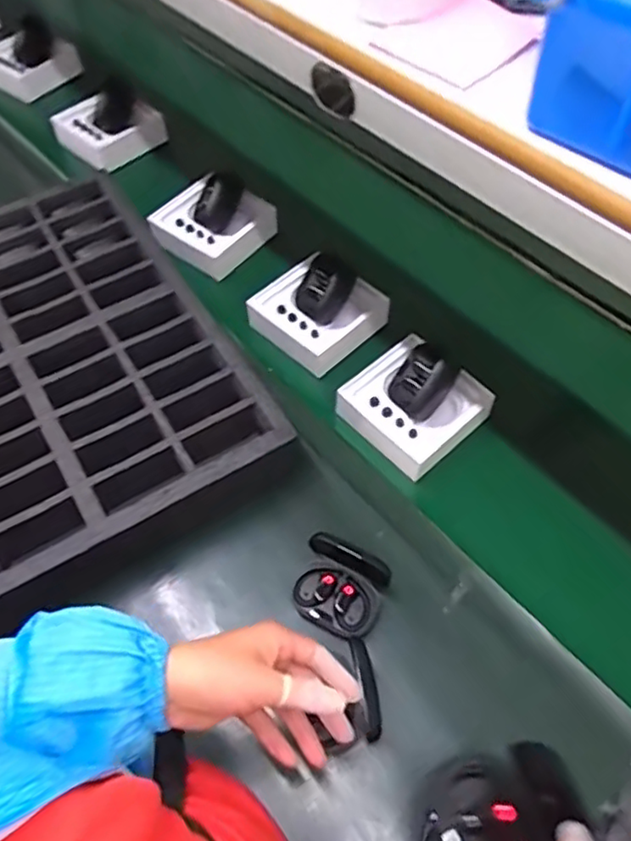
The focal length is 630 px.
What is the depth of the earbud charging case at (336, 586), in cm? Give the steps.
Endpoints: (355, 546), (322, 629)
Physical size ≈ 8.9 cm
Apparent size = sqrt((355 - 322)^2 + (629 - 546)^2) = 89 px
Depth = focal length * physical size / apparent size = 630 * 8.9 / 89 = 63.0 cm
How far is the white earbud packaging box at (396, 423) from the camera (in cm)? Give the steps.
Endpoints: (368, 365), (458, 445)
Physical size ≈ 14.5 cm
Apparent size = sqrt((458 - 368)^2 + (445 - 365)^2) = 120 px
Depth = focal length * physical size / apparent size = 630 * 14.5 / 120 = 76.1 cm
